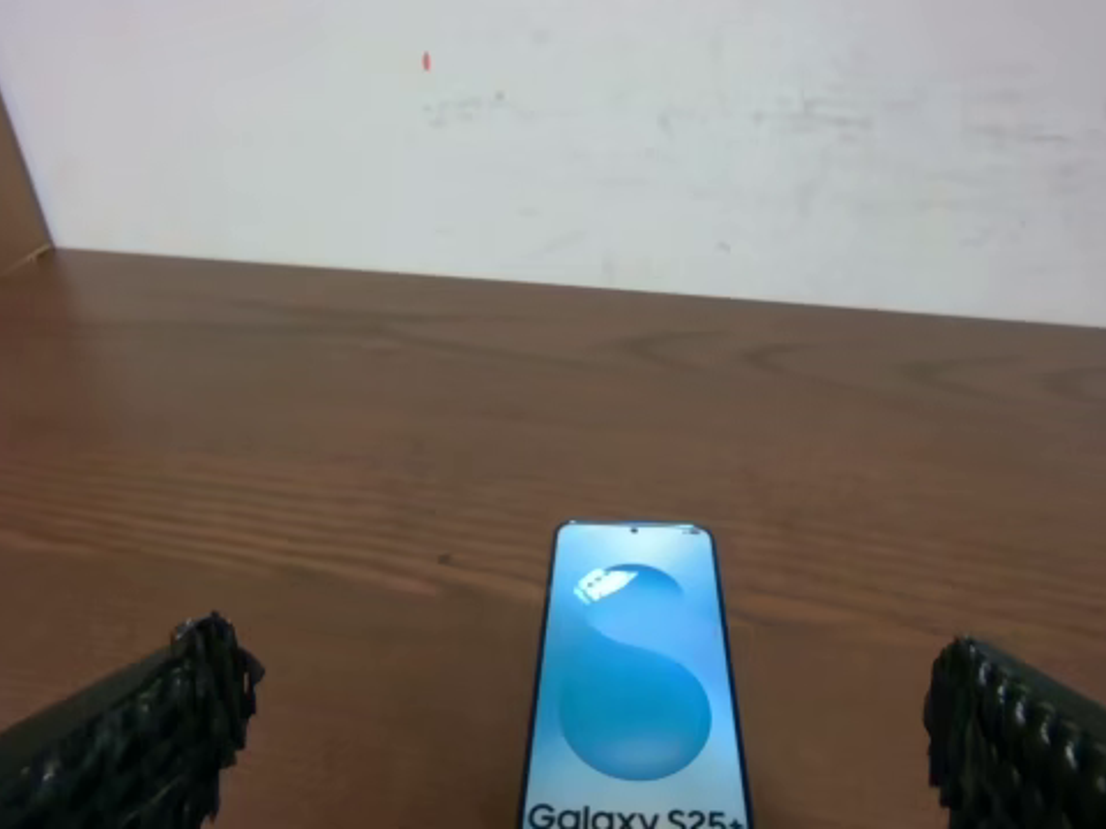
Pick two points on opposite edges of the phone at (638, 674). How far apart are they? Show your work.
Real size ≈ 7.2 cm
Opposite edges: (538, 674), (729, 674)
Apparent size = 729 - 538 = 191 px
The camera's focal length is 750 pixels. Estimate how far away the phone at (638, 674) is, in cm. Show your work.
Distance from the camera = focal length * real size / apparent size = 750 * 7.2 / 191 = 28.3 cm
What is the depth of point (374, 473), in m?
0.397
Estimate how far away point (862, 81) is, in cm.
52.1
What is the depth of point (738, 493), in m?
0.392
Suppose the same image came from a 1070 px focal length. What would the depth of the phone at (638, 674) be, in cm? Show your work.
Distance from the camera = focal length * real size / apparent size = 1070 * 7.2 / 191 = 40.3 cm
